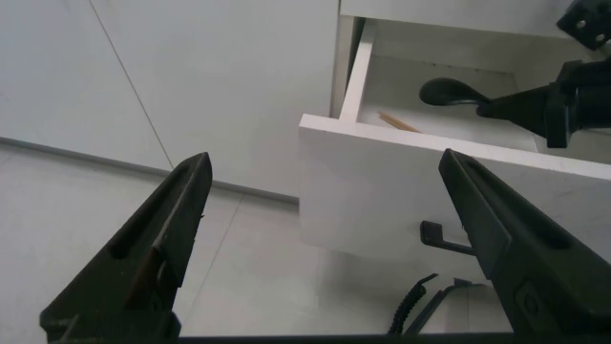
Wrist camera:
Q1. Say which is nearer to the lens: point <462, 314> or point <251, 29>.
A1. point <251, 29>

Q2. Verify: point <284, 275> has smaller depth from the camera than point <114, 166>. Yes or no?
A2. yes

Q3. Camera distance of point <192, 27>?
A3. 42.3 cm

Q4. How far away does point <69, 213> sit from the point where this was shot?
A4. 75.4 cm

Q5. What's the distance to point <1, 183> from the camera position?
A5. 80.7 cm

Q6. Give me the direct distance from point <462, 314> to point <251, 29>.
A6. 63.1 cm

